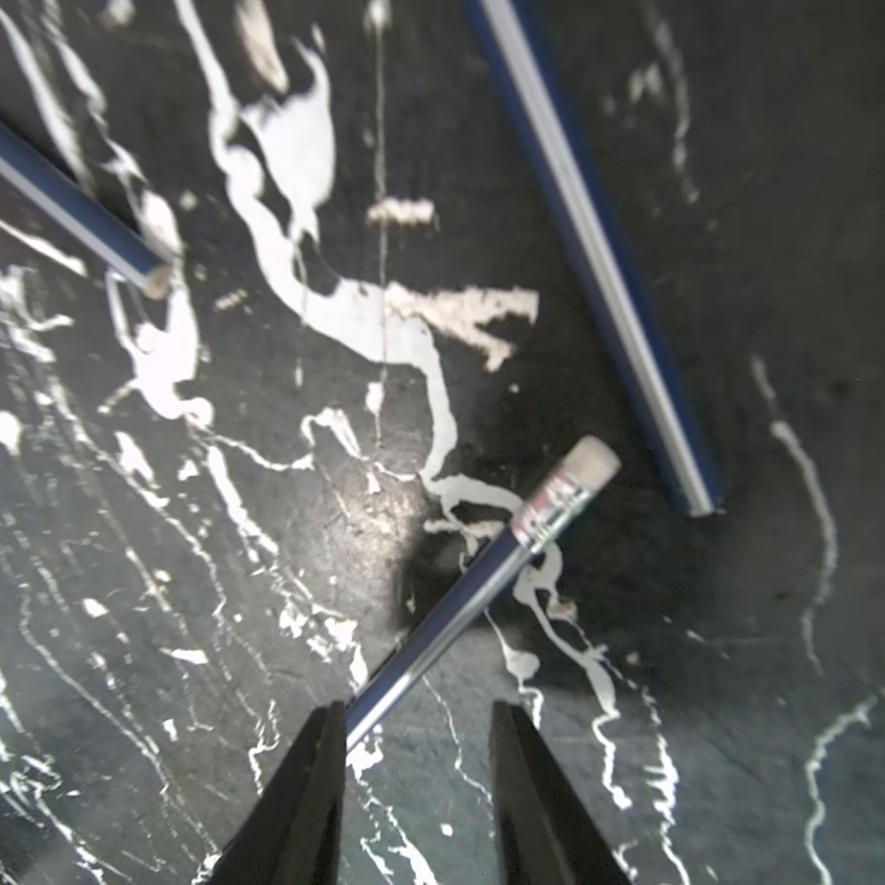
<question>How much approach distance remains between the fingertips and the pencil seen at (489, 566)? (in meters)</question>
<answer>0.012 meters</answer>
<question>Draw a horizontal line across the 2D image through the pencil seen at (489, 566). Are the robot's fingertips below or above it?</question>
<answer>below</answer>
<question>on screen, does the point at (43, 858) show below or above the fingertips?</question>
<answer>below</answer>
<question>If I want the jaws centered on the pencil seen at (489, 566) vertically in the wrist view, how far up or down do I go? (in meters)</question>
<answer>0.027 meters up</answer>
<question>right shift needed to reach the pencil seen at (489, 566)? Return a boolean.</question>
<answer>true</answer>
